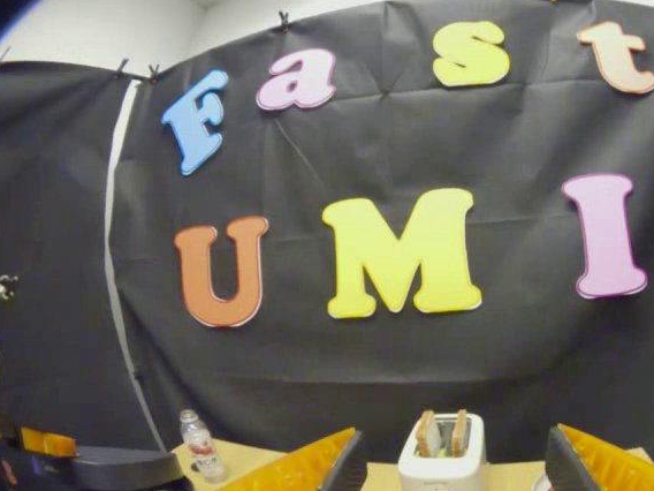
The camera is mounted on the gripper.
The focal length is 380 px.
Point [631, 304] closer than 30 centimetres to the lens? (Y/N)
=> N
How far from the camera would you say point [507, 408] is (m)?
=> 0.662 metres.
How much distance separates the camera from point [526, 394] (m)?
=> Looks like 0.649 metres.
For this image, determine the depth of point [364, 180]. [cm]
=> Depth: 87.6 centimetres.
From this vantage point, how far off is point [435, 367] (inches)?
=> Looks like 29.2 inches.
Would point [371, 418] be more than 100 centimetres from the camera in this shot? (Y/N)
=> N
